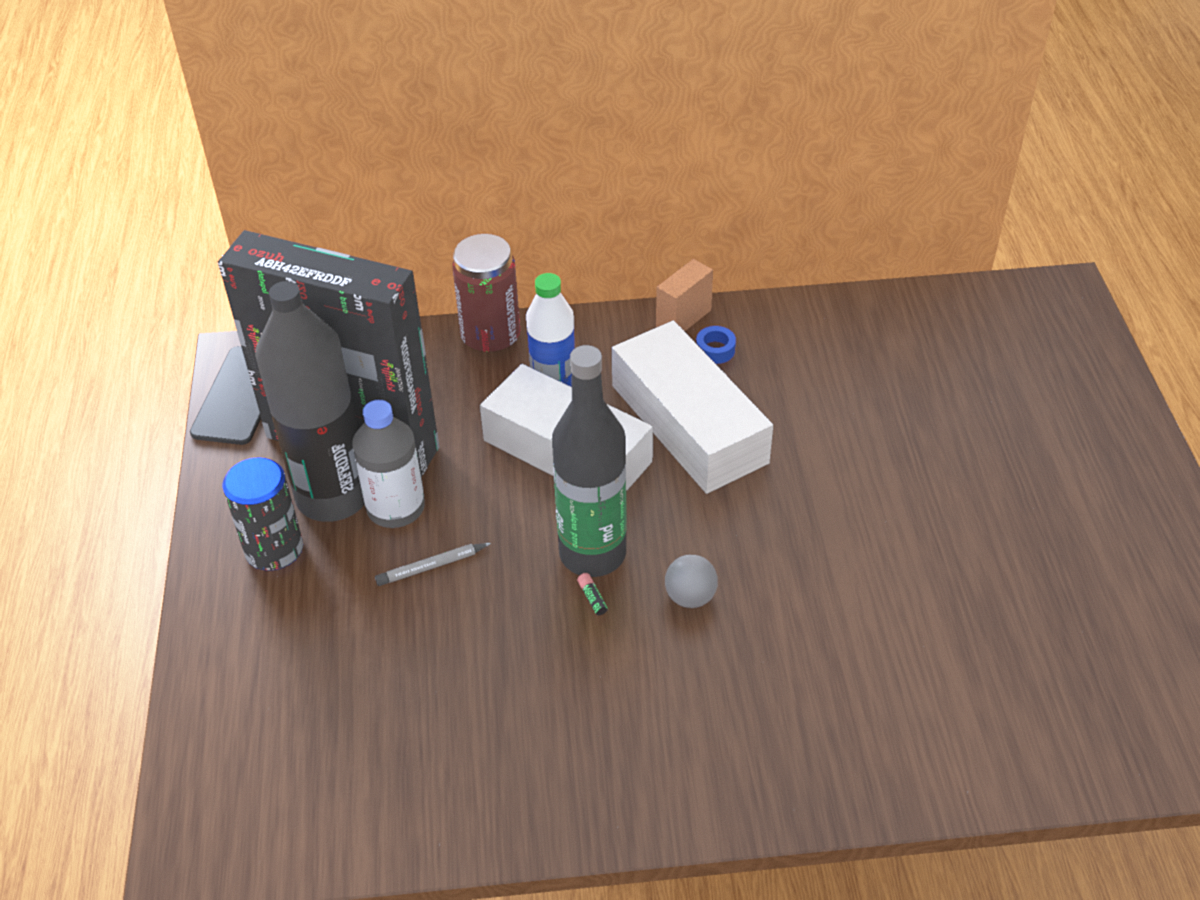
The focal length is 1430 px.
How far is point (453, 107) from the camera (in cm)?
203.2
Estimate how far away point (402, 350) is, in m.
1.536
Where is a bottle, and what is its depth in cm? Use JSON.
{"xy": [310, 406], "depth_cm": 150.1}
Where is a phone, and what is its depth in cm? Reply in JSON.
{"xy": [229, 405], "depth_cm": 175.6}
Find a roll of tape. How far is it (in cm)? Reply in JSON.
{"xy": [717, 337], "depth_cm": 182.3}
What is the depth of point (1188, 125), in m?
3.301
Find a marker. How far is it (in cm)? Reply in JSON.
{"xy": [429, 563], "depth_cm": 158.1}
